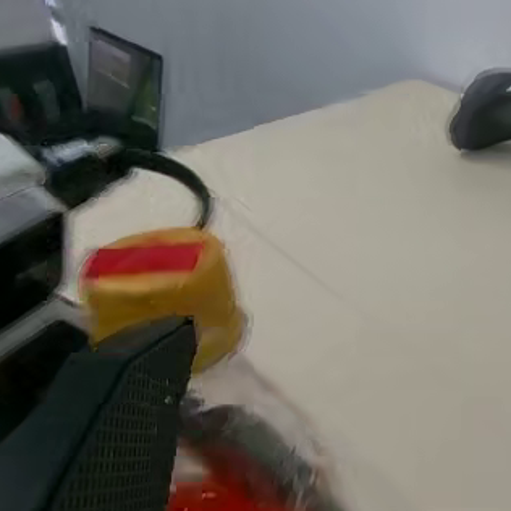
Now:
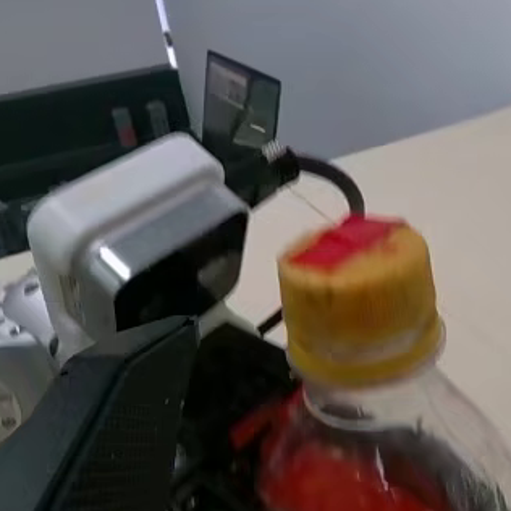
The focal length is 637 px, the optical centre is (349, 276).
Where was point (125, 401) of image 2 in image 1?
on the gripper
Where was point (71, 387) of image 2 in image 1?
on the gripper
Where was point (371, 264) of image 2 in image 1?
moved
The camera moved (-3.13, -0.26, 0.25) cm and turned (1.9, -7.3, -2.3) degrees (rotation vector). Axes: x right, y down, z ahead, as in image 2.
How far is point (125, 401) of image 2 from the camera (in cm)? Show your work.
Same point in image 1: it moves with the camera, so can't triangulate
Estimated depth ≈ 7.3 cm
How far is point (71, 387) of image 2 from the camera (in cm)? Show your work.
Same point in image 1: it moves with the camera, so can't triangulate
Estimated depth ≈ 7.2 cm
